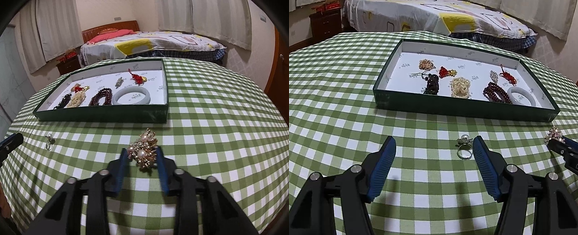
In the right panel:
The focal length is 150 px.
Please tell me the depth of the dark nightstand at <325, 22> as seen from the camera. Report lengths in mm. 1268 mm
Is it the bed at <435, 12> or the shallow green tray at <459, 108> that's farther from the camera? The bed
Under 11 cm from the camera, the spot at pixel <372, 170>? Yes
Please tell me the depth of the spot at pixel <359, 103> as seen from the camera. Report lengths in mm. 213 mm
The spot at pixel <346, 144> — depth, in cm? 16.4 cm
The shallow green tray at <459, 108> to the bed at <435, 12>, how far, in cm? 51.7 cm
